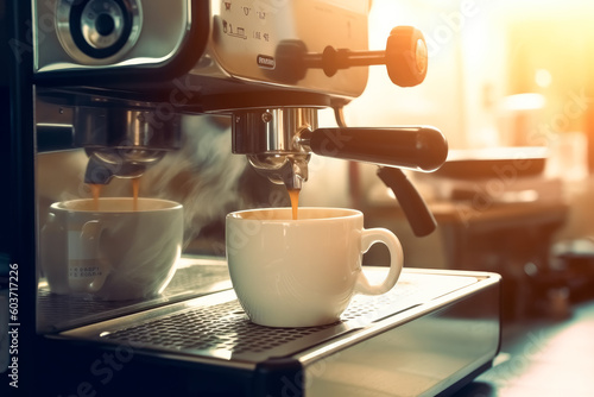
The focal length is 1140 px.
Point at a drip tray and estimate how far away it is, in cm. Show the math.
Position in the image: (266, 342)
Edge pixels: (63, 335), (484, 278)
Size in pixels = sqrt((484 - 63)^2 + (335 - 278)^2) = 425 px
True size: about 26.4 cm
Depth = focal length * true size / size in pixels = 1140 * 26.4 / 425 = 70.8 cm
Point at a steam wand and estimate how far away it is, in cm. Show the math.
Position in the image: (402, 193)
Edge pixels: (336, 108), (433, 231)
Size in pixels = sqrt((433 - 336)^2 + (231 - 108)^2) = 157 px
True size: about 10.9 cm
Depth = focal length * true size / size in pixels = 1140 * 10.9 / 157 = 79.1 cm
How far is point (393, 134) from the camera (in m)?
0.657
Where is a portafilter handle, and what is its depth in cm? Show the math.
Position in the image: (381, 145)
Edge pixels: (299, 139), (447, 150)
Size in pixels = sqrt((447 - 299)^2 + (150 - 139)^2) = 148 px
True size: about 8.6 cm
Depth = focal length * true size / size in pixels = 1140 * 8.6 / 148 = 66.2 cm
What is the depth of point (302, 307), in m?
0.691
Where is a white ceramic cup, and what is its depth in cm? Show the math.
Position in the image: (303, 263)
Edge pixels: (228, 265), (402, 259)
Size in pixels = sqrt((402 - 228)^2 + (265 - 259)^2) = 174 px
True size: about 10.5 cm
Depth = focal length * true size / size in pixels = 1140 * 10.5 / 174 = 68.8 cm
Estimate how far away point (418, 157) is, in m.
0.650
